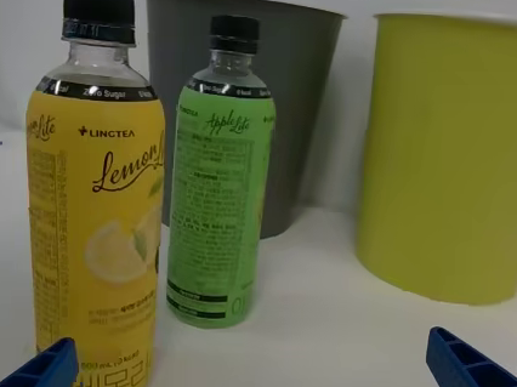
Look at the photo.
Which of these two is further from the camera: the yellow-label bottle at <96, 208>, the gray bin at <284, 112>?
That would be the gray bin.
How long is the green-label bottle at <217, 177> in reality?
My estimate is 21 cm.
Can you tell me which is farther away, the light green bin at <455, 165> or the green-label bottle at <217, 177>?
The light green bin is deeper.
